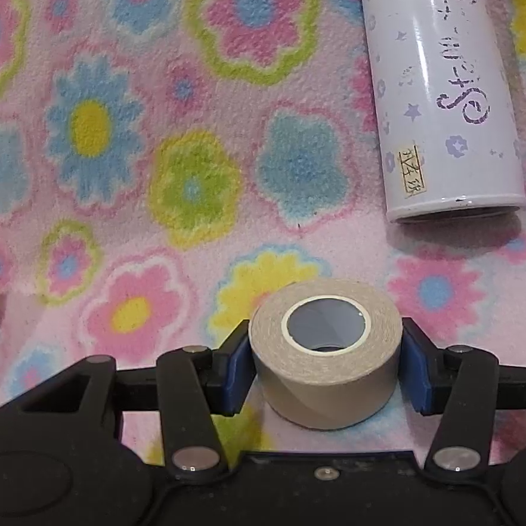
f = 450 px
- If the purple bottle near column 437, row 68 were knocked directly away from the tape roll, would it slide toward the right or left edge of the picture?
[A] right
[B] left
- A
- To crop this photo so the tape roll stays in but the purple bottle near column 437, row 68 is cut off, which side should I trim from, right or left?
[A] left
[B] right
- B
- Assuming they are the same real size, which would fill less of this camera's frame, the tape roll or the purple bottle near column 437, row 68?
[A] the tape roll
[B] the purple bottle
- B
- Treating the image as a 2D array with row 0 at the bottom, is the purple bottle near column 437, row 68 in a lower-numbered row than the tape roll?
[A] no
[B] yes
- A
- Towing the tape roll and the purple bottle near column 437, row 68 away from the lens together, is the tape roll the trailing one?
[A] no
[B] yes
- B
